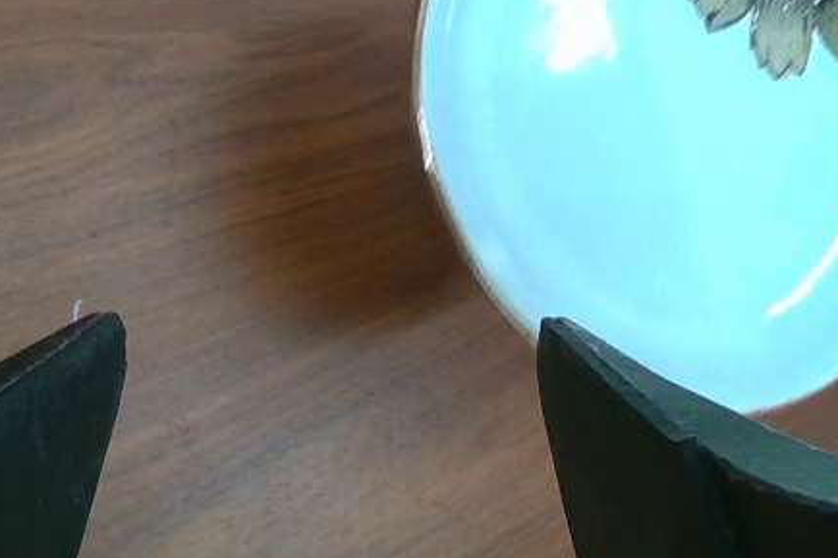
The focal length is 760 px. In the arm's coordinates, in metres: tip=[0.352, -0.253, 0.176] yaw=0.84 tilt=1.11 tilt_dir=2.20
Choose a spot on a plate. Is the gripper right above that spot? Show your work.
Plate: at (674, 12)
Going straight down, the gripper lands at: (178, 358)
Error right in the picture ~ 0.123 m
Error up in the picture ~ 0.107 m
Picture right, in the arm's axes = (cos(yaw), sin(yaw)) = (cos(0.84), sin(0.84)) = (0.667, 0.745)
Picture up, in the arm's axes = (-sin(yaw), cos(yaw)) = (-0.745, 0.667)
Move = error right * picture right + error up * picture up = 0.123 * (0.667, 0.745) + 0.107 * (-0.745, 0.667) = (0.002, 0.163) m
Target = tip + move = (0.352, -0.253) + (0.002, 0.163) = (0.354, -0.090) m
Distance to move = sqrt(0.002**2 + 0.163**2) = 0.163 m
Lined up (within 0.02 m)? 0.163 >= 0.02, so no
